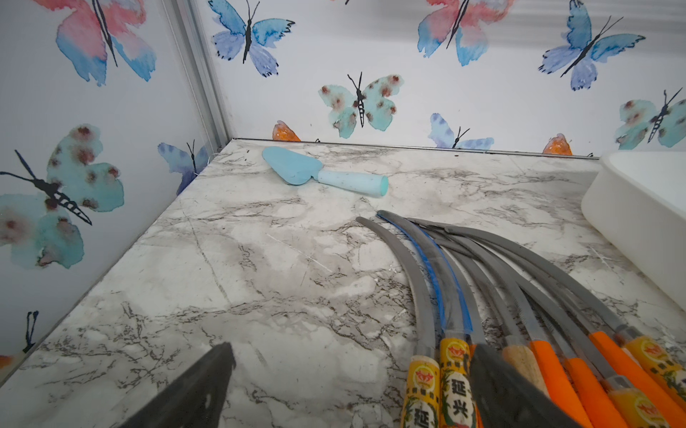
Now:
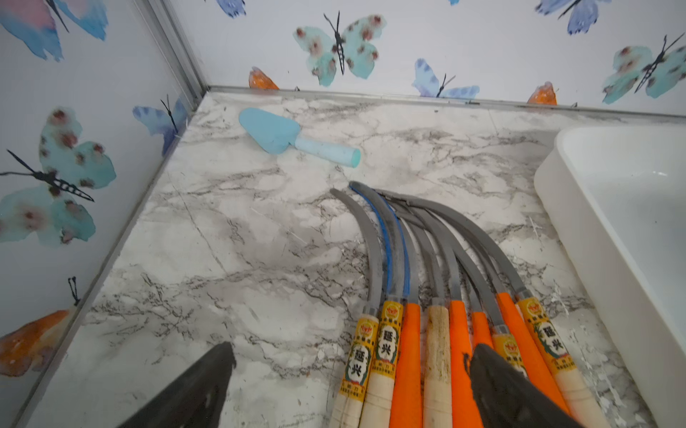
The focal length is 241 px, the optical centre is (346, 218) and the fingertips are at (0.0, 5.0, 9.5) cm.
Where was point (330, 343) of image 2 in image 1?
[369, 404]
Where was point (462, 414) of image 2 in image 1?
out of view
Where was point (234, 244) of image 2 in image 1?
[244, 271]
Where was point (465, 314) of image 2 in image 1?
[557, 360]
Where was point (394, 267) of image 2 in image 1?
[446, 298]
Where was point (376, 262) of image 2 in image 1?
[421, 292]
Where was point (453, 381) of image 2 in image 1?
out of view
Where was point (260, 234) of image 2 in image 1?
[276, 260]
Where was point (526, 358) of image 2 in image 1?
out of view
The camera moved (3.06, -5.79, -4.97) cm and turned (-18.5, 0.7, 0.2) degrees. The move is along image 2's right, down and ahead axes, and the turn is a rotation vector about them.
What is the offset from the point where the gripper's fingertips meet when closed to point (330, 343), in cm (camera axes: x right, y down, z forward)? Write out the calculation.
In image 1: (369, 404)
Lens distortion: small
Without the rotation = (369, 404) rotated by (18.5, -0.7, -0.2) degrees = (363, 302)
Shift in y = 302 - 343 = -41 px
Pixels from centre = 302 - 218 = 84 px
Depth = (focal length * move down - pixels from centre * move ahead) / shift = (241 * (-5.79) - 84 * (-4.97)) / (-41) = (-1395.39 - (-417.48)) / (-41) = -977.91 / (-41) = 23.9 cm
Right of the camera ≈ -1.6 cm
Down from the camera ≈ 11.8 cm
Offset = (right, down, depth) - fingertips = (-1.6, 11.8, 23.9) - (0.0, 5.0, 9.5) = (-1.6, 6.8, 14.4) cm
Would closing now pinch that exact spot? no
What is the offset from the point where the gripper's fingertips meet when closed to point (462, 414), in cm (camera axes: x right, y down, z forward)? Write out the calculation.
In image 1: out of view, so can't triangulate
Estimated depth ≈ 20.7 cm
Right of the camera ≈ 10.0 cm
Down from the camera ≈ 15.9 cm
Offset = (right, down, depth) - fingertips = (10.0, 15.9, 20.7) - (0.0, 5.0, 9.5) = (10.0, 10.9, 11.2) cm
Would closing now pinch that exact spot? no
